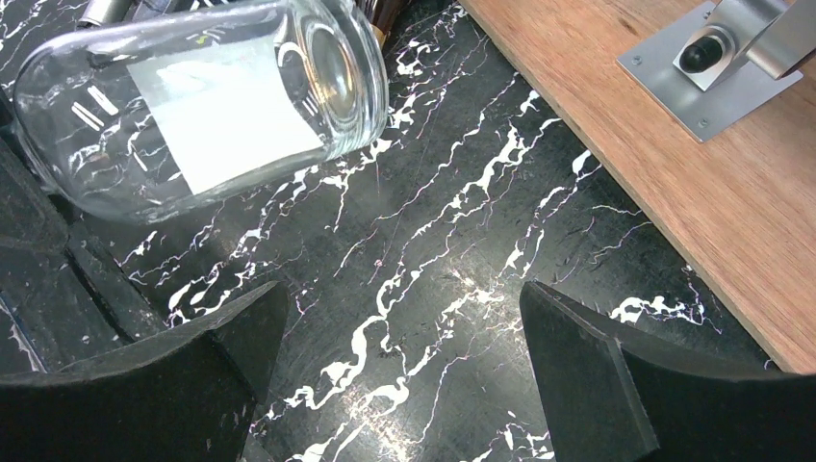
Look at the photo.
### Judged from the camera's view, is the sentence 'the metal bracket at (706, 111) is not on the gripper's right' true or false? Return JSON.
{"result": "false"}

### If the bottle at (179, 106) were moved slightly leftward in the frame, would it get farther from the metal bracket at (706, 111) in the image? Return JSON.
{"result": "yes"}

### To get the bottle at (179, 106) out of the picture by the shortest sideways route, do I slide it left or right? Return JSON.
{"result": "left"}

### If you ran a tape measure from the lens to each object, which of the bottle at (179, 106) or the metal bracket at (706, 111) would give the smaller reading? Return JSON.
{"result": "the bottle"}

